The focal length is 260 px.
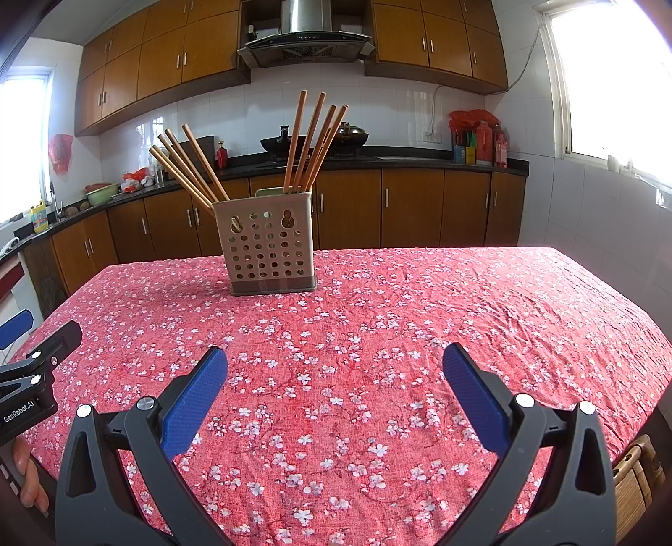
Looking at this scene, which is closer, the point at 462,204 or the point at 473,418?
the point at 473,418

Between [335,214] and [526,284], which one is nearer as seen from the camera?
[526,284]

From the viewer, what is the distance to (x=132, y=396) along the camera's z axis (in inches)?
7.34

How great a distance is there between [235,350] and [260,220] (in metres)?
0.168

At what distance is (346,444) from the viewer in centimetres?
16.9

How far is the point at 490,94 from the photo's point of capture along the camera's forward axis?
5.210 ft

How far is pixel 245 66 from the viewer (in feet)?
4.449

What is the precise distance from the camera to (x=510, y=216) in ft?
5.246

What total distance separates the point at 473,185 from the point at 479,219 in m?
0.251

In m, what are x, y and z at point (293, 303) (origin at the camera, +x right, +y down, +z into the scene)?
(-0.058, 0.041, 0.356)

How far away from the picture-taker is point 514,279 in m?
0.392

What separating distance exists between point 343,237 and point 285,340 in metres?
1.337

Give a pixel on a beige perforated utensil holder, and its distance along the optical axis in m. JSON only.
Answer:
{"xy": [267, 246], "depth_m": 0.347}

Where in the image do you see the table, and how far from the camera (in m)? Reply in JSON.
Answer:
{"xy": [420, 315], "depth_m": 0.316}

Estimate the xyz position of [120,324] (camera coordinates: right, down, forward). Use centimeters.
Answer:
(-33.4, 8.0, 29.5)

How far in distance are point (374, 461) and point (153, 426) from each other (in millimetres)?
161

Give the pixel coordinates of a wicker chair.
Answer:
(636, 483)

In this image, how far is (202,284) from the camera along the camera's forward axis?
0.411m

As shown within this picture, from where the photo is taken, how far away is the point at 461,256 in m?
0.492

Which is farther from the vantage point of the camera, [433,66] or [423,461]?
[433,66]
